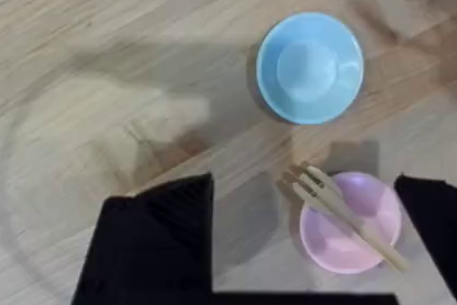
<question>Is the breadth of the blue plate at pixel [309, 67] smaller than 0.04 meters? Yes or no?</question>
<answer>No.</answer>
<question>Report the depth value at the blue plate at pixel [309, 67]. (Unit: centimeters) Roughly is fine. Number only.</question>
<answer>30</answer>
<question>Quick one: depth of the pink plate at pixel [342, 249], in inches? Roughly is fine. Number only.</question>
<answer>12</answer>
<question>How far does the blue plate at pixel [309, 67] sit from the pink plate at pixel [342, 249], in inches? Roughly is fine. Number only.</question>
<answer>6</answer>
